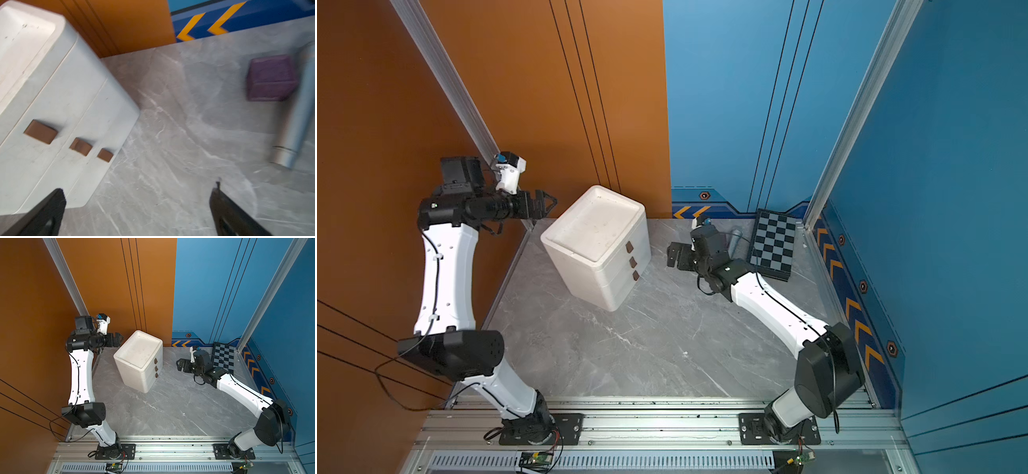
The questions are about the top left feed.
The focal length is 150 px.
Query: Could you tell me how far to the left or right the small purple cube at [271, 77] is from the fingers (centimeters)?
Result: Right 22.2cm
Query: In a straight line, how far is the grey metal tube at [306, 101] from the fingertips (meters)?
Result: 0.308m
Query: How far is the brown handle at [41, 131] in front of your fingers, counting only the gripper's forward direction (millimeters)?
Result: 105mm
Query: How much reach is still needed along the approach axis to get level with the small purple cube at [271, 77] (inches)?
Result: 7.2in
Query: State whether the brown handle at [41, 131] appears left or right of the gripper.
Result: Left
